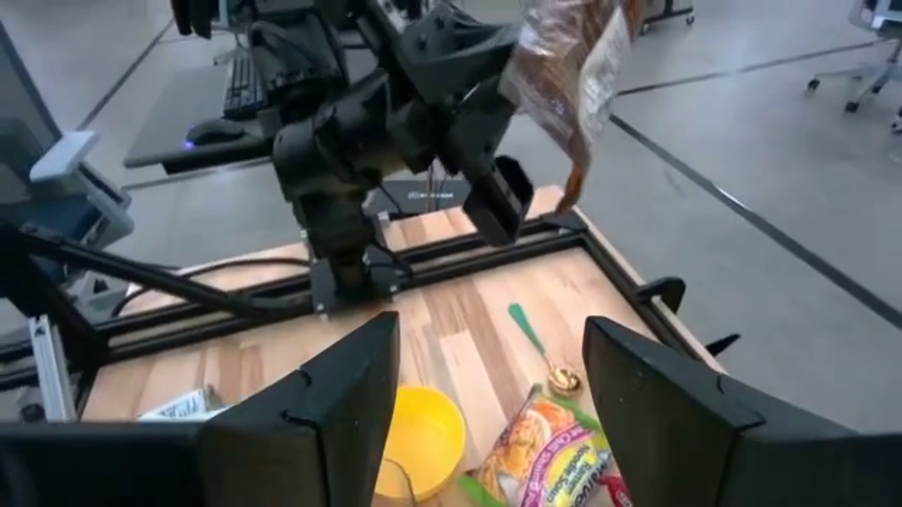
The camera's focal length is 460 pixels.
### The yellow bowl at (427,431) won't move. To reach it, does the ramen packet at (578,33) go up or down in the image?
Down.

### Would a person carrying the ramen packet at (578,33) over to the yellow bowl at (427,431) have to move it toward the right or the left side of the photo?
Left.

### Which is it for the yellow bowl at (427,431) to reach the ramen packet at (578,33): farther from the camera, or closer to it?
Closer.

